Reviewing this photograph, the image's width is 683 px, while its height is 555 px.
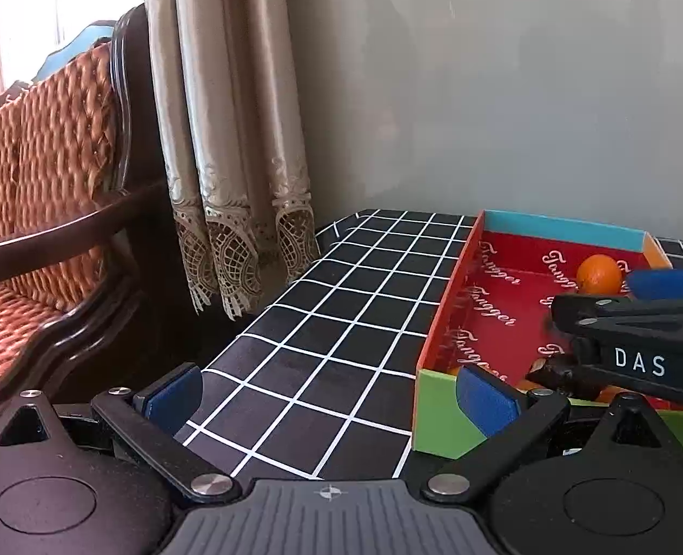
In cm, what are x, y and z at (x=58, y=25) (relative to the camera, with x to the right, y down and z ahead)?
(-90.0, -80.1, 86.0)

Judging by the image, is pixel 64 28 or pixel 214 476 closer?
pixel 214 476

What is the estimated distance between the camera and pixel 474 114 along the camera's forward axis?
50.5cm

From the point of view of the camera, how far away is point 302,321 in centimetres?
33.2

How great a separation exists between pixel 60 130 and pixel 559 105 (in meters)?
0.874

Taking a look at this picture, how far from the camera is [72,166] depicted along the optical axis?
614 millimetres

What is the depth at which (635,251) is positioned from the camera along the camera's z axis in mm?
307

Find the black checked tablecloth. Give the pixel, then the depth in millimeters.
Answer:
(331,309), 346 millimeters

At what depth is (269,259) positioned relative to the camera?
621 mm

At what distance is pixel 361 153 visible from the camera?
0.600 meters

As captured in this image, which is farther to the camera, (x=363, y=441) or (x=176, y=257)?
(x=176, y=257)

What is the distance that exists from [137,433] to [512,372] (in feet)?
0.784

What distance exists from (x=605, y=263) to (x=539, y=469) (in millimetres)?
297

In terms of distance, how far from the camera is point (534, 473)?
6.1 cm

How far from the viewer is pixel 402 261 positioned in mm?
419

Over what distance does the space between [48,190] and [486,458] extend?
0.899 metres

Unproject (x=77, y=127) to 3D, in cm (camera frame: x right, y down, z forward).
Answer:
(-49.0, -27.8, 59.7)

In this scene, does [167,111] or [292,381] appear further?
[167,111]
